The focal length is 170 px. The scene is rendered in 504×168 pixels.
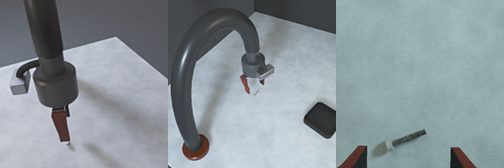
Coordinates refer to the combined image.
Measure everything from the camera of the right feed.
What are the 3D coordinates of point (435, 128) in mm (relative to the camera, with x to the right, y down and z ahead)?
(16, 44, 174)

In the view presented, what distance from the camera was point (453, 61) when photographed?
17.0 cm

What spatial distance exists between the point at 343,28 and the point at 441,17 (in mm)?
97

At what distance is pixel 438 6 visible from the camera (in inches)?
6.50

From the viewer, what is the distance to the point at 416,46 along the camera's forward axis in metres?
0.167

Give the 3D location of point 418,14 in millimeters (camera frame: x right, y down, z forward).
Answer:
(-1, -68, 165)

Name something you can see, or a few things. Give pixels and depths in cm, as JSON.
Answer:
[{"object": "bolt", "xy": [403, 139], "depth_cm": 16.5}]

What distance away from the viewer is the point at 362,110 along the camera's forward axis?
0.169 meters

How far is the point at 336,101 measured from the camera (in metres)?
0.168

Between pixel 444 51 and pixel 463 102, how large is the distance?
0.177ft

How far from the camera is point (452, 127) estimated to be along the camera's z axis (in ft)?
0.574

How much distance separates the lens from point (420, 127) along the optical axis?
0.569 feet

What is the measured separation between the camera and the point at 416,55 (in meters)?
0.168
